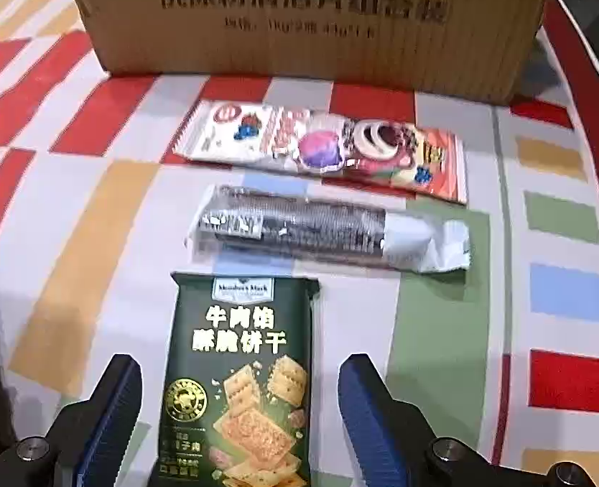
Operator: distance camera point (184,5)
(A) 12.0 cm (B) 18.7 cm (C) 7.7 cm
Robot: B
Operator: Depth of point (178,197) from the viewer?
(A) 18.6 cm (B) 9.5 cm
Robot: A
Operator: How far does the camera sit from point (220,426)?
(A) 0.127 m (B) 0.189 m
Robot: A
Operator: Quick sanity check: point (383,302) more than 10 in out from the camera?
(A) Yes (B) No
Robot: B
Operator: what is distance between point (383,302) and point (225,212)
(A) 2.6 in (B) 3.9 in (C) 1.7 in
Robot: A
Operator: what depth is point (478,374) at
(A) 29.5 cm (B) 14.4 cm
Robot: B
